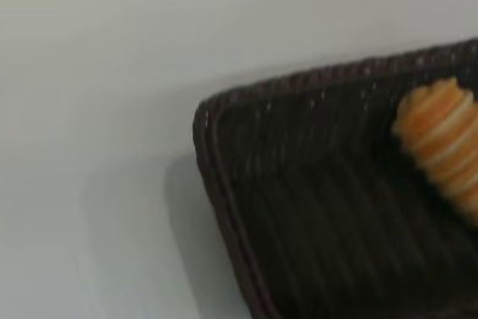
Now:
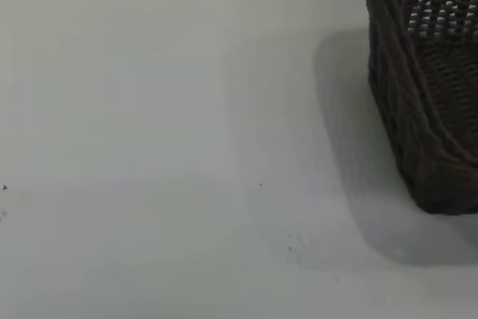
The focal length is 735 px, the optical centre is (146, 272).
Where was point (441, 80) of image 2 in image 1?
[277, 203]
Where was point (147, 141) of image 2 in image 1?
[16, 291]
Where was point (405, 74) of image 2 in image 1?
[237, 254]
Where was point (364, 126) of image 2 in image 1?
[213, 253]
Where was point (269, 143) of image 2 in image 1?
[130, 280]
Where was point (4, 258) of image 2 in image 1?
out of view
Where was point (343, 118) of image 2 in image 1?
[195, 246]
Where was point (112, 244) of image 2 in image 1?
out of view
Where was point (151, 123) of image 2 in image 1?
[18, 271]
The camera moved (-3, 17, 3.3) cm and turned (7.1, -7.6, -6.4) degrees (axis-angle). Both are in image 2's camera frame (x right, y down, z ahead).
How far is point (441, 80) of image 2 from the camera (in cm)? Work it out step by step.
Match in image 1: (277, 203)
Lens distortion: small
Without the rotation = (277, 203) rotated by (-7.1, 7.6, 6.4) degrees = (382, 315)
Disparity in y = 315 - 80 = 235 px
Pixels from centre = 315 - 272 = 43 px
Depth = (focal length * move down - pixels from centre * move ahead) / disparity = (735 * 17 - 43 * 3.3) / 235 = (12495 - 141.9) / 235 = 12353.1 / 235 = 52.6 cm
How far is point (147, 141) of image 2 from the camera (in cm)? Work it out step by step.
Match in image 1: (16, 291)
Lens distortion: small
Without the rotation = (16, 291) rotated by (-7.1, 7.6, 6.4) degrees = (108, 373)
Disparity in y = 373 - 141 = 232 px
Pixels from centre = 373 - 272 = 101 px
Depth = (focal length * move down - pixels from centre * move ahead) / disparity = (735 * 17 - 101 * 3.3) / 232 = (12495 - 333.3) / 232 = 12161.7 / 232 = 52.4 cm
